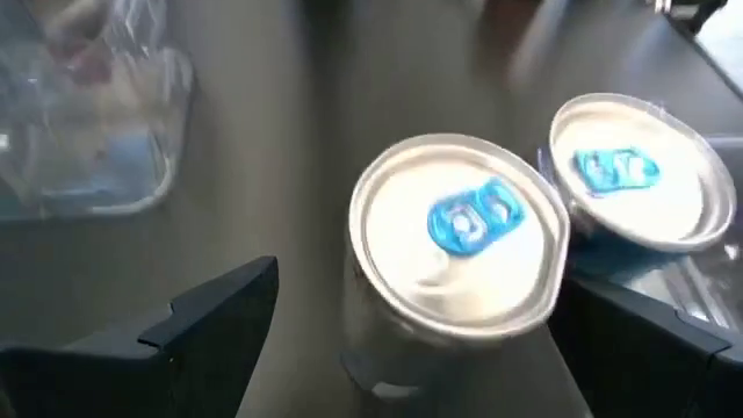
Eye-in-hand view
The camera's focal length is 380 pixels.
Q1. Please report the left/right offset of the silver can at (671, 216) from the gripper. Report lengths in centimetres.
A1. 6.7cm right

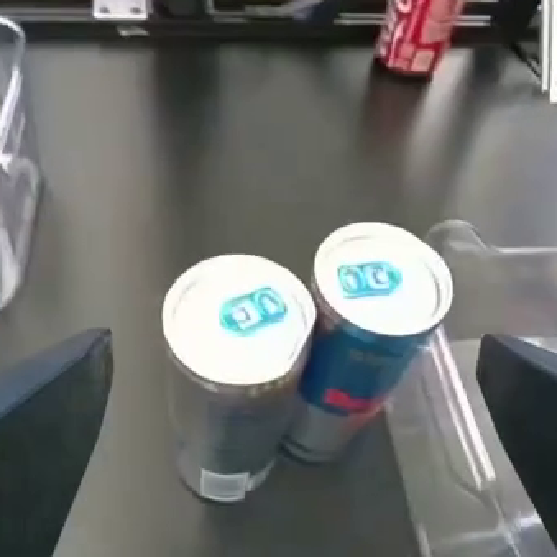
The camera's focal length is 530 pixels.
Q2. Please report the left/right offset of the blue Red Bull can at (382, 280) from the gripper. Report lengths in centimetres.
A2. 3.9cm right

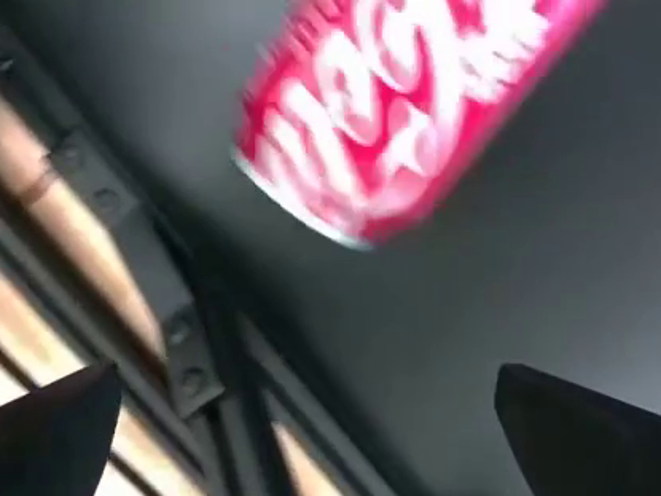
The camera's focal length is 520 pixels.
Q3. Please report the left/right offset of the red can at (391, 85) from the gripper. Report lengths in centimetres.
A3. 2.4cm right

